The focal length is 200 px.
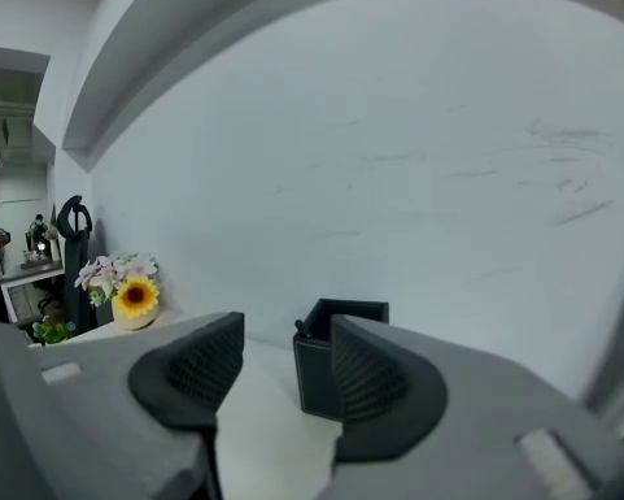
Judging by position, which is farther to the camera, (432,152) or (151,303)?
(151,303)

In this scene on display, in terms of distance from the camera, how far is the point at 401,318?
0.256 metres

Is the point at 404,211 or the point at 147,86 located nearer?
the point at 404,211

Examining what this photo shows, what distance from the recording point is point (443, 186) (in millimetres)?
202

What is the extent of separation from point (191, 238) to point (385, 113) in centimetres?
40.1

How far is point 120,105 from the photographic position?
377 mm

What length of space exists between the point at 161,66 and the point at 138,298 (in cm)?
59.1

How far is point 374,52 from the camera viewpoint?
17.6 centimetres

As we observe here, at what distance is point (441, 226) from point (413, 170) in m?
0.073

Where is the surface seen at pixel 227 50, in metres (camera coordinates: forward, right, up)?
(0.227, -0.147, 0.367)

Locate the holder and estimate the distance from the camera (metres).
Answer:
[321,374], 0.179 metres

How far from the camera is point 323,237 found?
0.864 feet

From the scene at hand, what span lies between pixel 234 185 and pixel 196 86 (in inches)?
9.55

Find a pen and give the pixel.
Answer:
(300,330)

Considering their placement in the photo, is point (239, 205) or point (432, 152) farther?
point (239, 205)

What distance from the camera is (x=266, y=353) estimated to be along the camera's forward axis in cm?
31.4

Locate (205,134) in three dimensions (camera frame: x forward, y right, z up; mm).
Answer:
(285, -193, 209)

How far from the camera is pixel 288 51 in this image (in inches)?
8.03

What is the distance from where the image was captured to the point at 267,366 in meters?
0.286
